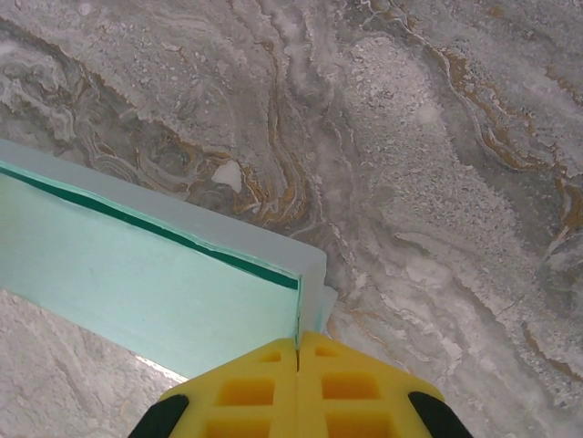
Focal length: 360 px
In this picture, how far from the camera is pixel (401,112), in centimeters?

21.5 centimeters

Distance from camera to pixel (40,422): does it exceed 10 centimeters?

yes

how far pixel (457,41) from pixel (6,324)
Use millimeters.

350 millimeters

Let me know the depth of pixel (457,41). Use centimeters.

21.4 centimeters

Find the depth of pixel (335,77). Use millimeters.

225 millimeters

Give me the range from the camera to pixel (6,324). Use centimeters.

24.4 centimeters

